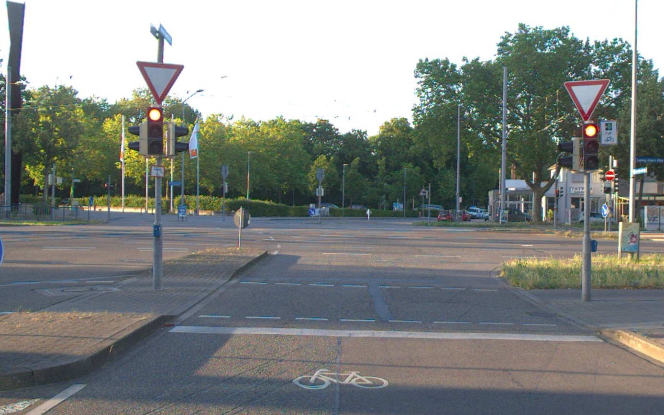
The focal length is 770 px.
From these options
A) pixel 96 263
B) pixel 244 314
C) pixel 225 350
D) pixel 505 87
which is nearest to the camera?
pixel 225 350

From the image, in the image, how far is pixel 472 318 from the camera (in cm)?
1174

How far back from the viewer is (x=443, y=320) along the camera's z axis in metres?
11.4

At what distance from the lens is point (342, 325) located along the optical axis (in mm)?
10668

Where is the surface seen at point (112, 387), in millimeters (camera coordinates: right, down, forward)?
(-1918, 1503, 6893)

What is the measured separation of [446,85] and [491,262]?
148 feet

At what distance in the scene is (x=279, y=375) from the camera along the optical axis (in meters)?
7.45

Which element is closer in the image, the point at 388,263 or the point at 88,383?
the point at 88,383

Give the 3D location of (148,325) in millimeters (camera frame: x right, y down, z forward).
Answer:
(-2230, 1364, 9554)

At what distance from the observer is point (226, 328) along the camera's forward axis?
10180mm

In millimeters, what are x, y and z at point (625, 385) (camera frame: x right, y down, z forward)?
(2740, 1588, 7068)

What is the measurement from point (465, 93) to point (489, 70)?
16.9ft

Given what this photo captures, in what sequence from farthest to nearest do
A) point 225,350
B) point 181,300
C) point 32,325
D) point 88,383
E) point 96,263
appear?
point 96,263
point 181,300
point 32,325
point 225,350
point 88,383

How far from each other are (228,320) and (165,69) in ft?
17.0

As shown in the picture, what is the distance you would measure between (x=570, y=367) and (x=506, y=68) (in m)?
57.7

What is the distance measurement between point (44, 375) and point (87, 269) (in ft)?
41.5

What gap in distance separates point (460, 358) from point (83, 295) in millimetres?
7670

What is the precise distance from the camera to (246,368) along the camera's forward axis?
766 cm

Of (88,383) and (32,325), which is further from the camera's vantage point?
(32,325)

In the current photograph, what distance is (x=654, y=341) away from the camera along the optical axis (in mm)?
8901

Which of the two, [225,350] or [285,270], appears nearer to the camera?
[225,350]

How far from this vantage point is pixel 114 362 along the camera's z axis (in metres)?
8.06

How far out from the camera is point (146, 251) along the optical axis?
24918 mm
